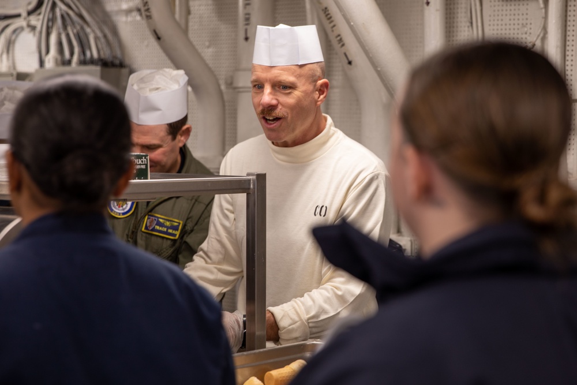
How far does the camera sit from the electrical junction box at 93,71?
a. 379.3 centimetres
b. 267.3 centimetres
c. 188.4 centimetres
a. 379.3 centimetres
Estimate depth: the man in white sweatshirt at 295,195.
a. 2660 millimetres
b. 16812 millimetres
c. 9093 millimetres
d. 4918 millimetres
a. 2660 millimetres
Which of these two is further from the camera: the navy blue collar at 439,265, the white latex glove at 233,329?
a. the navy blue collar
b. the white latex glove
b. the white latex glove
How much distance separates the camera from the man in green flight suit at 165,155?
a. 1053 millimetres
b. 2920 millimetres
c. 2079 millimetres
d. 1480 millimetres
b. 2920 millimetres
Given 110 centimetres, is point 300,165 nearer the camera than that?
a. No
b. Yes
a. No
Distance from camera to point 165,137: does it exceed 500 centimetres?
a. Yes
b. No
b. No
